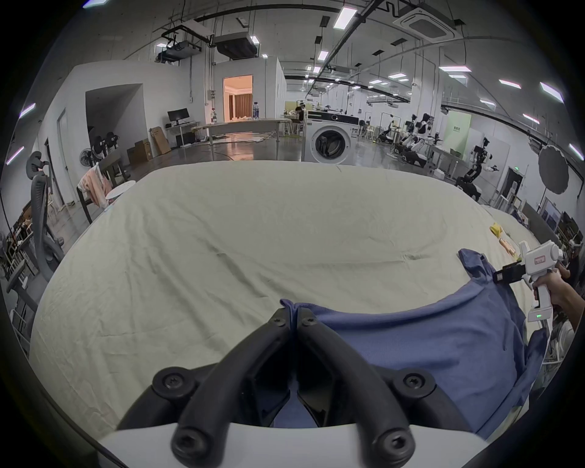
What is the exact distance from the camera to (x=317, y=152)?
1.844 metres

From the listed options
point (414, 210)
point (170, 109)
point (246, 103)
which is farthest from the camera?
point (246, 103)

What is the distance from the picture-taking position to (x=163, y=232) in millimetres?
325

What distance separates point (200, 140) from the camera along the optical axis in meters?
4.887

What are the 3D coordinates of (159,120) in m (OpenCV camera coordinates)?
(-3.984, -3.390, 3.350)

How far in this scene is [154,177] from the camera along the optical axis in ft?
1.990

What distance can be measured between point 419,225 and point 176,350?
0.599 m

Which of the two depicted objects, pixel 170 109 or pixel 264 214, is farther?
pixel 170 109

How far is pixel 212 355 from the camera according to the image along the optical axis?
164 millimetres

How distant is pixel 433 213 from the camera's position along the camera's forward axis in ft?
1.560

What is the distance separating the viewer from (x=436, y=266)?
29.4 cm

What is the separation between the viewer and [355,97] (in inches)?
215.61

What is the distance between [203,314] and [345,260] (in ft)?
0.811

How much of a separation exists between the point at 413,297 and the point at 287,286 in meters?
0.222

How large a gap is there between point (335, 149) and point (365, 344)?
6.972ft

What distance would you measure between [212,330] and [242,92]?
7.588 metres

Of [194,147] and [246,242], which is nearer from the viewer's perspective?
[246,242]

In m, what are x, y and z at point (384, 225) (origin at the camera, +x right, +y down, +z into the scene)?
(0.230, -0.023, 0.397)

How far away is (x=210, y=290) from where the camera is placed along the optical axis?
23.5 cm

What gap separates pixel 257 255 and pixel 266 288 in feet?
0.228

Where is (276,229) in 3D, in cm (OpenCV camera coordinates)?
(-3.5, -1.0, 35.7)

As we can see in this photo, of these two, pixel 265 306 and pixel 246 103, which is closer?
pixel 265 306

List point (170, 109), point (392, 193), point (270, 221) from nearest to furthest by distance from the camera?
1. point (270, 221)
2. point (392, 193)
3. point (170, 109)
